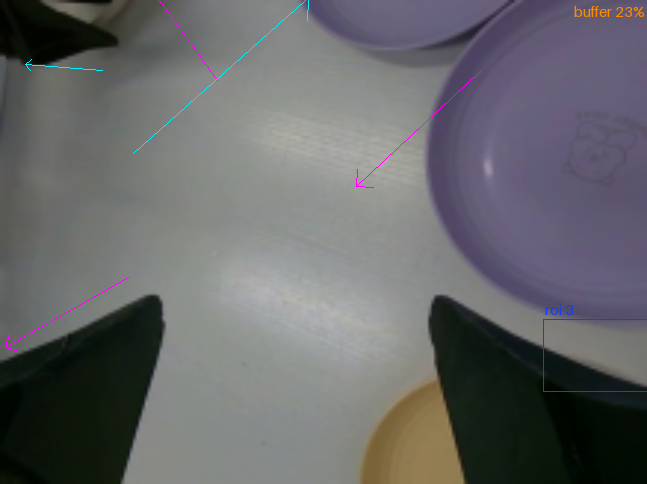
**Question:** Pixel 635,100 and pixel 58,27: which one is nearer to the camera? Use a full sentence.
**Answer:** Of the two, pixel 635,100 and pixel 58,27, the one nearest the camera is pixel 635,100.

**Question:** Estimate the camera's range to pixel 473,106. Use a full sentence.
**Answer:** Pixel 473,106 appears at a camera distance of 12.0 in.

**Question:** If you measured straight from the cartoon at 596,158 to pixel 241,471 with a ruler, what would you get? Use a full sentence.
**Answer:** The straight-line distance between the cartoon at 596,158 and pixel 241,471 is 14.4 in.

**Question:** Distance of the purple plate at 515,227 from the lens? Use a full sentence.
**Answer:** The purple plate at 515,227 lies at roughly 11.8 in from the camera.

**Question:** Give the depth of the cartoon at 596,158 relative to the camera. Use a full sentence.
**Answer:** The distance from the camera to the cartoon at 596,158 is 11.0 in.

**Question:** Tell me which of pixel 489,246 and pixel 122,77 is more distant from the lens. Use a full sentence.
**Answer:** Seen from the camera, of pixel 489,246 and pixel 122,77 the further one is pixel 122,77.

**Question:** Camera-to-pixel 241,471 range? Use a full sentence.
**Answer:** Measured from the camera, pixel 241,471 is 15.9 in away.

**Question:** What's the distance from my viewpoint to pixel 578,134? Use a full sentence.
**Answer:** Seen from the camera, pixel 578,134 lies at a depth of 11.1 in.

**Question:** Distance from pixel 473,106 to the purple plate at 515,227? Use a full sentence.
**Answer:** The purple plate at 515,227 and pixel 473,106 are 3.3 in apart.

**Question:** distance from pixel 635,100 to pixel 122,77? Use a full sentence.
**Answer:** The Euclidean distance from pixel 635,100 to pixel 122,77 measures 16.9 in.

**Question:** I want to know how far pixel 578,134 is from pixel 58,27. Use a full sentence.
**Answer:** Taking depth into account, pixel 578,134 and pixel 58,27 are 16.2 in apart.

